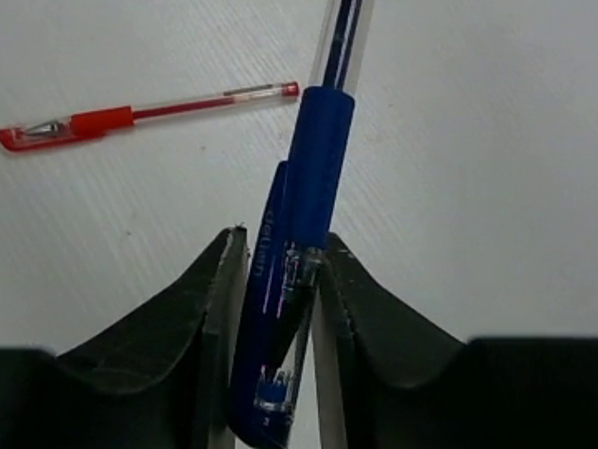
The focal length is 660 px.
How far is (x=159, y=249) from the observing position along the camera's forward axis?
304 mm

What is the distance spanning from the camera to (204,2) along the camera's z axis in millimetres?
334

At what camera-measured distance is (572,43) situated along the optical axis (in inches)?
13.92

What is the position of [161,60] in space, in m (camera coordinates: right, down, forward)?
(-0.070, -0.084, 0.324)

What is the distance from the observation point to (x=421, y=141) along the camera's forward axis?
33.1 cm

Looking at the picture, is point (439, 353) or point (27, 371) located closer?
point (27, 371)

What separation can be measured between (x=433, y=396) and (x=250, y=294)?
0.075 m

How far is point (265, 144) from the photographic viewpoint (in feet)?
1.053

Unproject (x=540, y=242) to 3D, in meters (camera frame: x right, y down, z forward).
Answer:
(0.118, 0.008, 0.326)

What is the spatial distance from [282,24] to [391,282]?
5.68 inches

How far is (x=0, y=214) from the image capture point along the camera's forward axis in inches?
11.76

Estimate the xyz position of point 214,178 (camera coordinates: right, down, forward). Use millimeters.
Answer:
(-41, -23, 314)

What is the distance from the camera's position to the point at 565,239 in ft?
1.076

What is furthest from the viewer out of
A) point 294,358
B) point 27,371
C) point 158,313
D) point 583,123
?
point 583,123

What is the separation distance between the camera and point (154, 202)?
12.13 inches

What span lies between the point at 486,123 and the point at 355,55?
23.0 cm

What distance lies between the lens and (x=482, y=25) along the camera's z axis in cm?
35.0

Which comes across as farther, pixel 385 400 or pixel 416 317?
pixel 416 317

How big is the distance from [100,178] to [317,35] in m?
0.133

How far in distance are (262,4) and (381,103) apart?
8.3 centimetres

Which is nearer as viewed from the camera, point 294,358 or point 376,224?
point 294,358

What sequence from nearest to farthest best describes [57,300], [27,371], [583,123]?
1. [27,371]
2. [57,300]
3. [583,123]

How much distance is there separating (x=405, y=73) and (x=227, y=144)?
101mm
